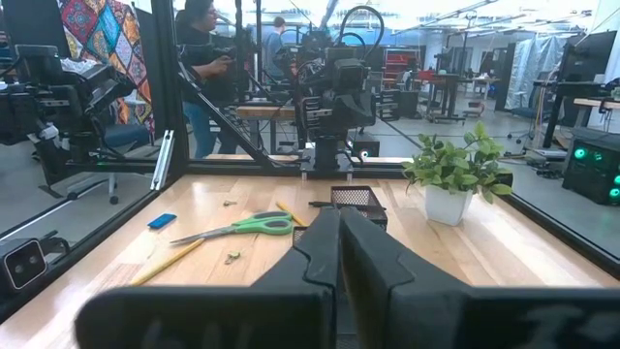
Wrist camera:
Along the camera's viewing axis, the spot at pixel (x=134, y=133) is 2.67 m out.
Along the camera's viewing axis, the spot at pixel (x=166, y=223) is 0.52 m out.
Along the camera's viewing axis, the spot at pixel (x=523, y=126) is 4.25 m out.
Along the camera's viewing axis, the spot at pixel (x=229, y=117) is 0.76 m out.
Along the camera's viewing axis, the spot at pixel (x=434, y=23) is 4.25 m out.
